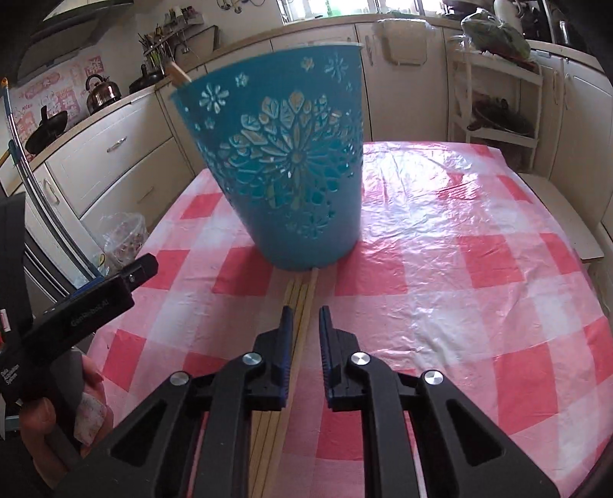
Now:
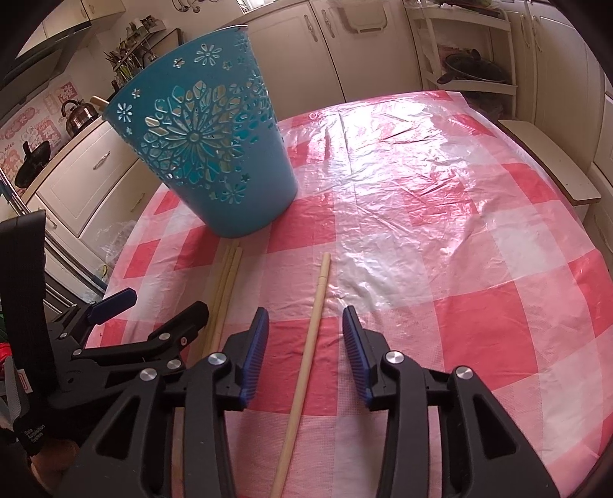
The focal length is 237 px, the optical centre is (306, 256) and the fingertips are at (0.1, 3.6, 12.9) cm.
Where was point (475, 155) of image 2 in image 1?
[519, 222]
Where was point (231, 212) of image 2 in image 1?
[300, 244]
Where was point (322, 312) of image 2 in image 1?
[400, 364]
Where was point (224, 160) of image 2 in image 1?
[319, 191]
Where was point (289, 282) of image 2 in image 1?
[364, 331]
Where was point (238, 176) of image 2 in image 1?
[325, 210]
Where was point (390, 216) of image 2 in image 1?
[455, 275]
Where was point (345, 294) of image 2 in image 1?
[420, 348]
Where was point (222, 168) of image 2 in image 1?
[313, 199]
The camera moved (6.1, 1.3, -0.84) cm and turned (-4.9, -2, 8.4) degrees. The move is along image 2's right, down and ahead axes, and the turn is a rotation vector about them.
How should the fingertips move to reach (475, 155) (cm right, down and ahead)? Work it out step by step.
Same point in image 1: (519, 222)
Lens distortion: too large to triangulate
Depth ≈ 16.7 cm
Right of the camera ≈ 16.1 cm
Down from the camera ≈ -9.6 cm
Offset = (right, down, depth) − fingertips = (16.1, -9.6, 16.7) − (0.1, 3.6, 12.9) = (16.0, -13.2, 3.8) cm
Between the fingers? no
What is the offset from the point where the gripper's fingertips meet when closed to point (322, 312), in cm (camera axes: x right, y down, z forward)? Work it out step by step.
Same point in image 1: (400, 364)
Lens distortion: too large to triangulate
Depth ≈ 13.7 cm
Right of the camera = (x − centre x) × depth ÷ focal length = (322 − 306) × 13.7 ÷ 237 = 0.9 cm
Down from the camera = (y − centre y) × depth ÷ focal length = (312 − 256) × 13.7 ÷ 237 = 3.2 cm
Offset = (right, down, depth) − fingertips = (0.9, 3.2, 13.7) − (0.1, 3.6, 12.9) = (0.8, -0.4, 0.8) cm
Between the fingers? maybe
